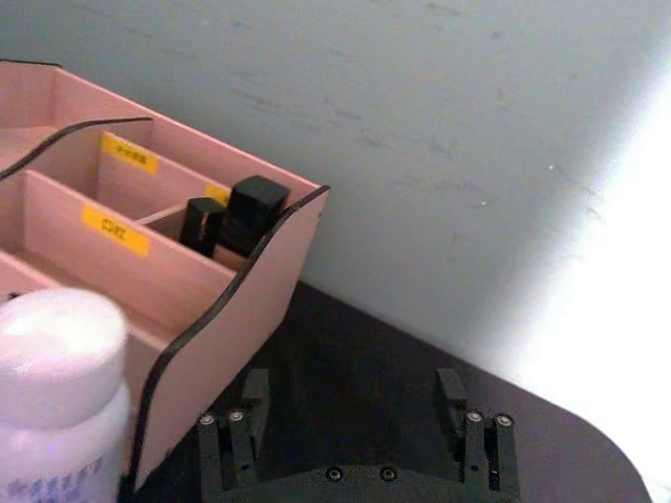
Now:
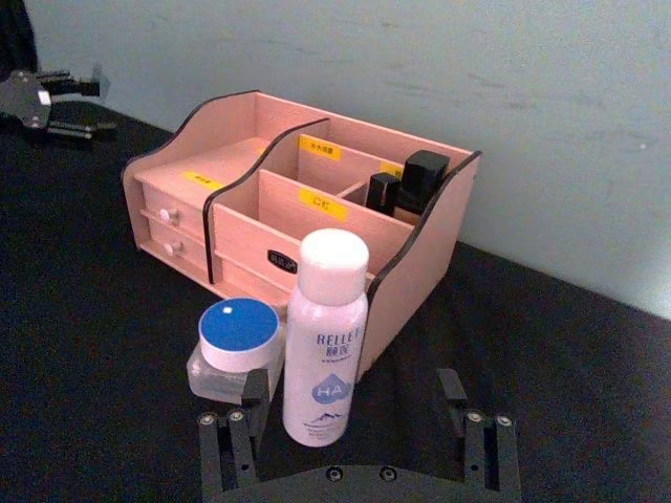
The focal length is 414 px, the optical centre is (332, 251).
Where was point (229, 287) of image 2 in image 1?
out of view
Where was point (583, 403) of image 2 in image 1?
hidden
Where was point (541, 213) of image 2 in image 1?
[387, 259]
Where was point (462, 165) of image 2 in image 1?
[305, 200]
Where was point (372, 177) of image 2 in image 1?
[190, 202]
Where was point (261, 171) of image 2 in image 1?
[28, 172]
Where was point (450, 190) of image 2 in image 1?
[287, 228]
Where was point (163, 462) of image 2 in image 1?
out of view
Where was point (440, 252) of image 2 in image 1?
[274, 300]
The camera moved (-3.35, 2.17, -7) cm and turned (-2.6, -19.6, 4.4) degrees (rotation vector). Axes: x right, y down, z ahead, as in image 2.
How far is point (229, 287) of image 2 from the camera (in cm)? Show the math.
Same point in image 1: out of view, so can't triangulate
Estimated depth ≈ 38.6 cm
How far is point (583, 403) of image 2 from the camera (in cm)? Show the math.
Same point in image 1: hidden, so can't triangulate
Estimated depth ≈ 31.6 cm
